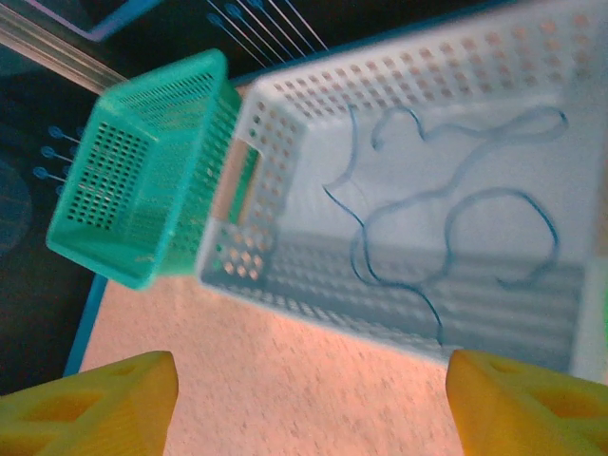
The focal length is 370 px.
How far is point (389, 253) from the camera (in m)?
0.314
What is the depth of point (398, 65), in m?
0.284
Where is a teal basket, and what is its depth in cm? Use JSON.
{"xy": [129, 218], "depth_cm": 62.3}
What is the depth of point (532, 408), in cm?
6.3
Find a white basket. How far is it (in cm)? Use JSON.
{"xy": [476, 71], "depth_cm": 26.8}
